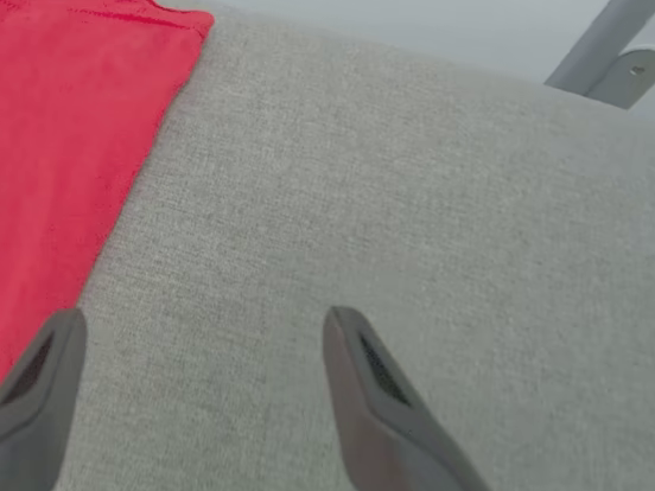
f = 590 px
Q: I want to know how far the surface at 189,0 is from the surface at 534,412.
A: 0.277 m.
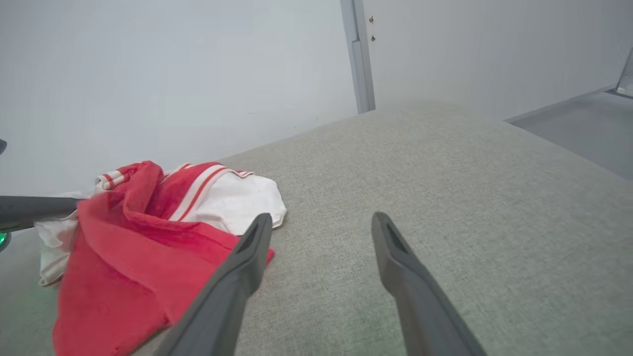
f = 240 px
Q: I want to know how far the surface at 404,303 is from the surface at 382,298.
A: 0.107 m.
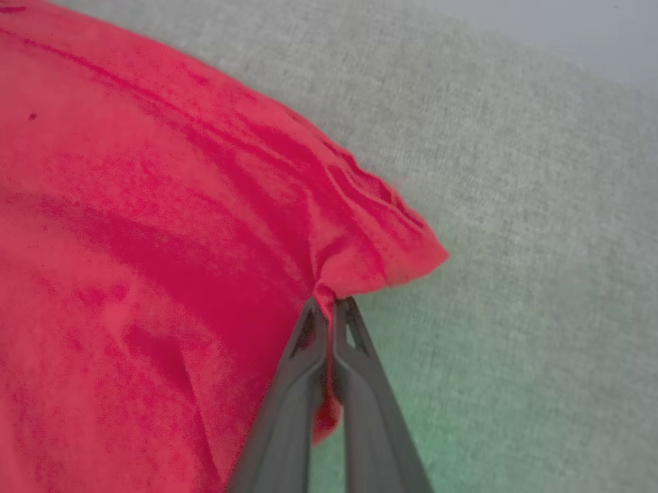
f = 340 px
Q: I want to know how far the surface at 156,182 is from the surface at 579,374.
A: 0.179 m.
